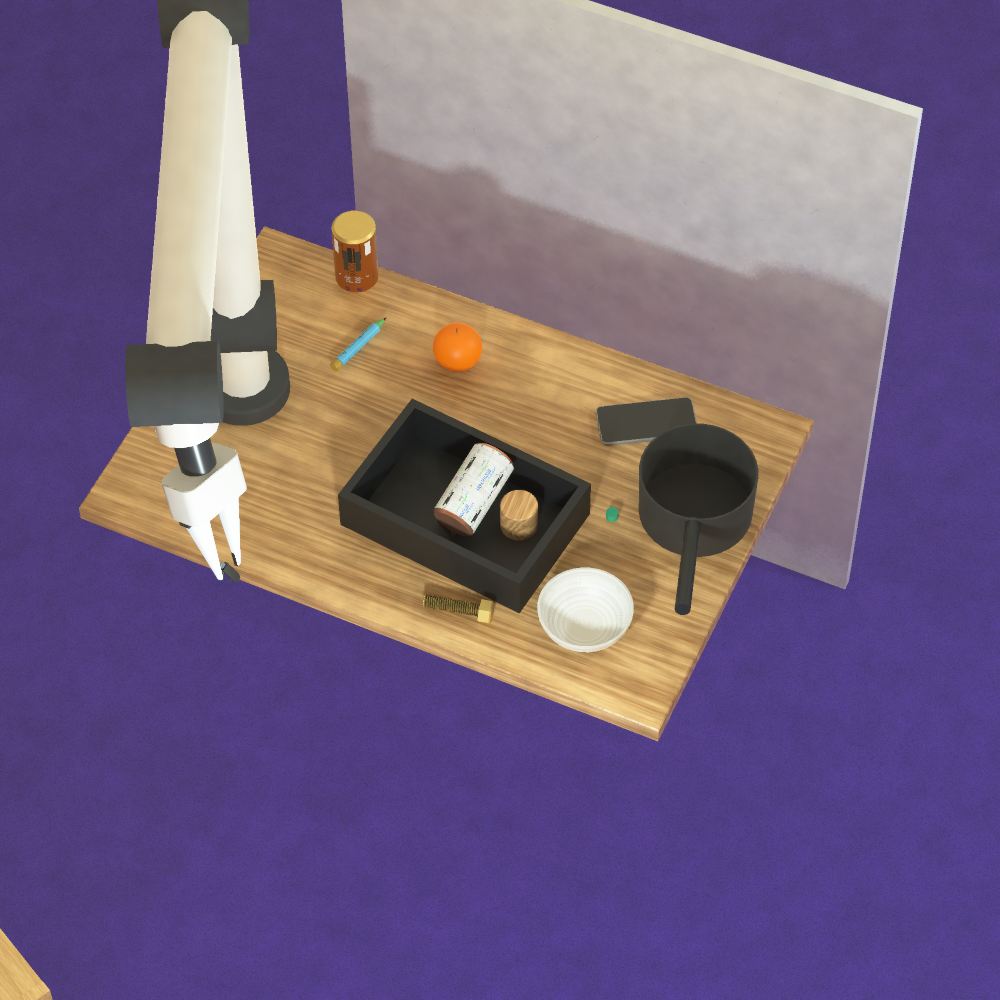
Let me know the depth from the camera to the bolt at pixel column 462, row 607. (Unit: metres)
4.29 metres

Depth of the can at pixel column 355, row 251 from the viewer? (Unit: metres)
4.57 metres

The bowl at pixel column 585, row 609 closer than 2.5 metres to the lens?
no

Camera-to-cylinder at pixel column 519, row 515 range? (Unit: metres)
4.34 metres

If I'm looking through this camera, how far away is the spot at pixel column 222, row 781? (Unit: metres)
5.16 metres

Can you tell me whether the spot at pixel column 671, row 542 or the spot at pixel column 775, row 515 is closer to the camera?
the spot at pixel column 671, row 542

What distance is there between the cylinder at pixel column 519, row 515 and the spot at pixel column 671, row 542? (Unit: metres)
0.22 metres

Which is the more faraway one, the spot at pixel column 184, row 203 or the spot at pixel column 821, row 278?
the spot at pixel column 821, row 278

